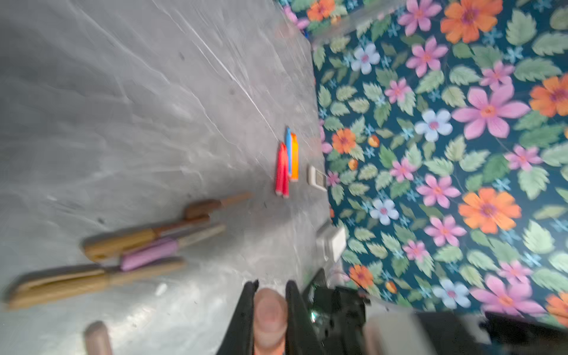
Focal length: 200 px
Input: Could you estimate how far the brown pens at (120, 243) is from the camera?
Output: Roughly 196 millimetres.
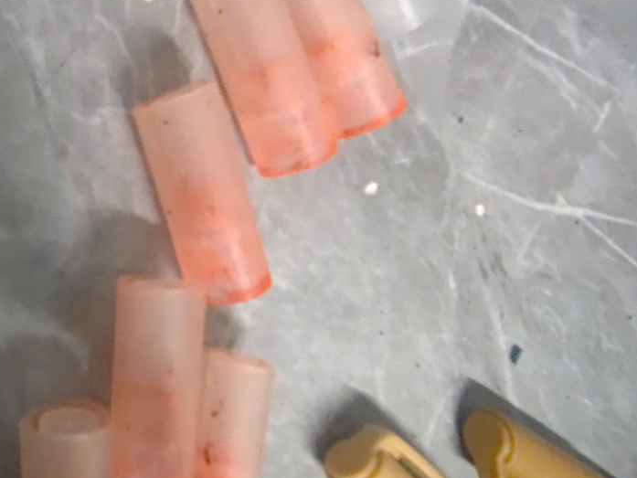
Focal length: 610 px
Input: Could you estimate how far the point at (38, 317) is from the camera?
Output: Roughly 96 millimetres.
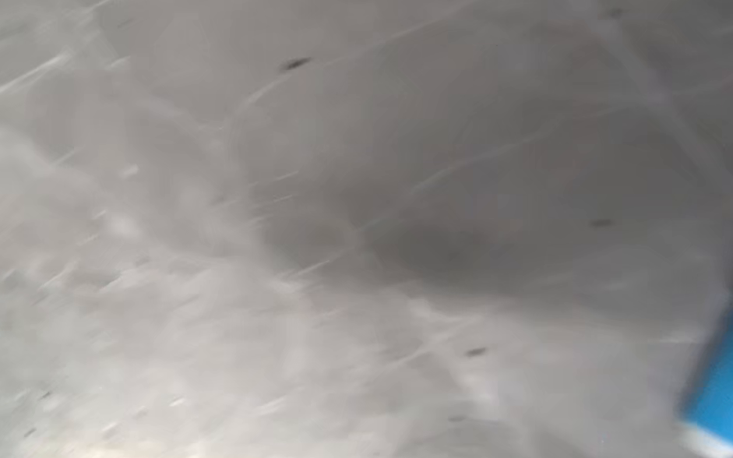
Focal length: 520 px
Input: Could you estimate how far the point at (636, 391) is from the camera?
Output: Roughly 182 millimetres.
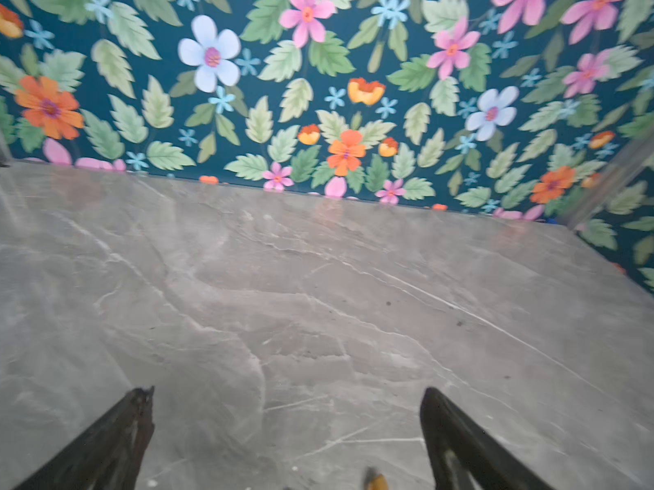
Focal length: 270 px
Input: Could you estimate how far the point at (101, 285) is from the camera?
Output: Roughly 271 millimetres.
